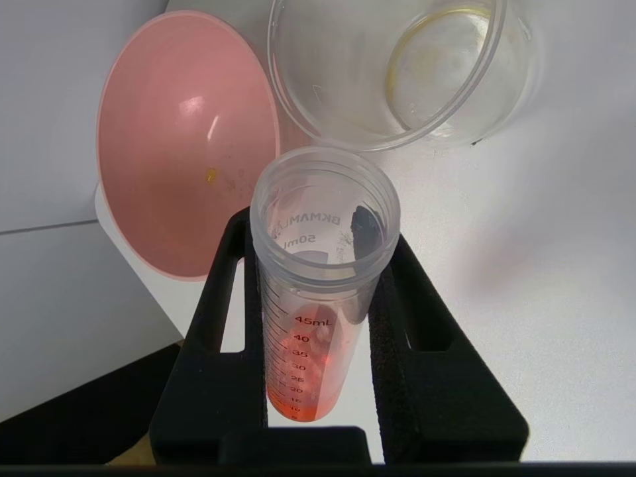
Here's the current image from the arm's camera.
nearer the camera, the spot at [521, 382] or the spot at [619, 54]:
spot at [619, 54]
direct distance the spot at [71, 375]–the spot at [521, 382] (metres):
0.636
the spot at [71, 375] range from camera (metres):
0.624
which farther the spot at [426, 124] or the spot at [103, 224]:
spot at [103, 224]
how much farther the spot at [88, 391] is than the spot at [499, 43] (metres):
0.782
